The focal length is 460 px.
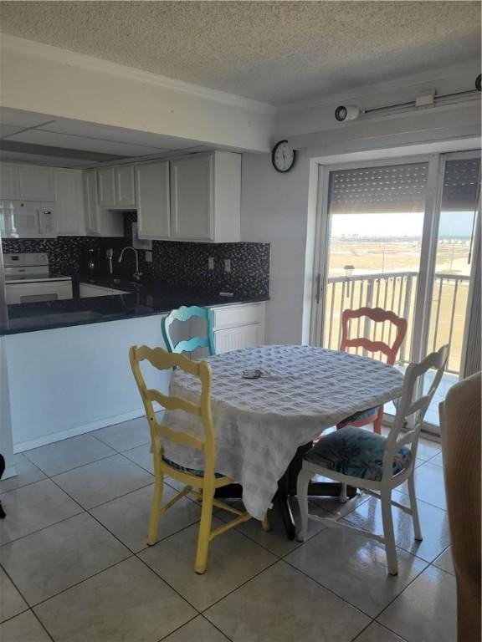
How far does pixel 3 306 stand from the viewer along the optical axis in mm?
2633

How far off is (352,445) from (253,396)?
518 mm

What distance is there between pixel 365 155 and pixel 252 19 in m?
1.45

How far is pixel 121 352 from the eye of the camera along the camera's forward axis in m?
3.34

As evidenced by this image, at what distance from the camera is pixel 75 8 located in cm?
200

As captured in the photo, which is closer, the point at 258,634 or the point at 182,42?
the point at 258,634

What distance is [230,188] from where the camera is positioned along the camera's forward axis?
152 inches

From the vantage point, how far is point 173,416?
83.8 inches

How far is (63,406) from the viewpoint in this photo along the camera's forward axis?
3111mm

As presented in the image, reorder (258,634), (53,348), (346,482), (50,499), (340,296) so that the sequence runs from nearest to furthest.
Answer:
1. (258,634)
2. (346,482)
3. (50,499)
4. (53,348)
5. (340,296)

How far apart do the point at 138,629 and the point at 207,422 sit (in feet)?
2.53

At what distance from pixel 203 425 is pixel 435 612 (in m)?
1.14

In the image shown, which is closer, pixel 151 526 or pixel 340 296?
pixel 151 526

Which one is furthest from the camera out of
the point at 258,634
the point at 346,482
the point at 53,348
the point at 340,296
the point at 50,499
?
the point at 340,296

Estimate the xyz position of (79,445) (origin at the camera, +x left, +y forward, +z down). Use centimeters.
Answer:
(107, 308, 83)

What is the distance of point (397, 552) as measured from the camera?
6.95ft

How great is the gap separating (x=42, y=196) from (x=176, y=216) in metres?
1.91

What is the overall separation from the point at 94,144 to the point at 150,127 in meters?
0.89

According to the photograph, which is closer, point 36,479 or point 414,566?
point 414,566

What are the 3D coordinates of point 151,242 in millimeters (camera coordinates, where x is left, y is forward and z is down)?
(954, 4949, -846)

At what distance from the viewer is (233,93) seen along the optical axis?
321cm

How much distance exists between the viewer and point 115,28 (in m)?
2.20

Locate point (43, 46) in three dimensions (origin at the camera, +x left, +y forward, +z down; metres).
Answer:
(1.03, 2.41, -1.43)
